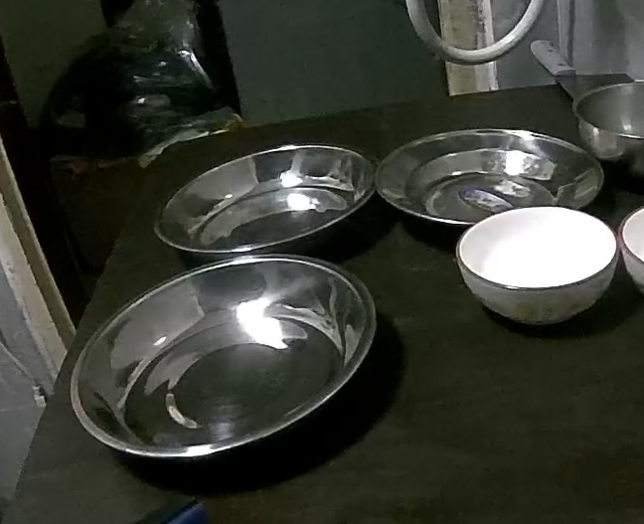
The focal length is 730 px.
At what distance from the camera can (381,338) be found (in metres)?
0.41

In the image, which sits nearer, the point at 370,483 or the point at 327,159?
the point at 370,483

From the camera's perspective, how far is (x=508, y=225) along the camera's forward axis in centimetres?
42.1

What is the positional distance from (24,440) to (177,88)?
1.00 m

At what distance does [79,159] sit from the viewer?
192.4 centimetres

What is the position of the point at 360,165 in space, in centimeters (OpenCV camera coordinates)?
(2.8, -7.2, 54.5)

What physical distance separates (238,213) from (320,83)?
85.9cm

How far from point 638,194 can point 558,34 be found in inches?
20.34

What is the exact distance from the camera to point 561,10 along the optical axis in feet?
2.96

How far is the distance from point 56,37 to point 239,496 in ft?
6.29

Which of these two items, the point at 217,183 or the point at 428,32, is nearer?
the point at 217,183

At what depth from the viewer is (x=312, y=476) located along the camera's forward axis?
1.078 feet

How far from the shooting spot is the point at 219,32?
1.96m

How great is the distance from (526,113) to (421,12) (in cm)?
22.5

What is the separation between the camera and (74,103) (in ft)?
6.28

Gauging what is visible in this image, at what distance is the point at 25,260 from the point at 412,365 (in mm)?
907

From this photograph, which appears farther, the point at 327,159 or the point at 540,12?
the point at 540,12

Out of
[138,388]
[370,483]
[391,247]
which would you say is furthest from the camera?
[391,247]

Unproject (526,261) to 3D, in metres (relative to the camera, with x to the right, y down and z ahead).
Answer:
(0.114, -0.001, 0.400)

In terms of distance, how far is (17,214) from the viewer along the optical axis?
43.56 inches

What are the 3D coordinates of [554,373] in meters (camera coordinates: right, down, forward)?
(0.116, 0.056, 0.354)

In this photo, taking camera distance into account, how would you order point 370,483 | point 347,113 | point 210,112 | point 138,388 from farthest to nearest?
1. point 210,112
2. point 347,113
3. point 138,388
4. point 370,483

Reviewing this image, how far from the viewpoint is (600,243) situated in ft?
1.26
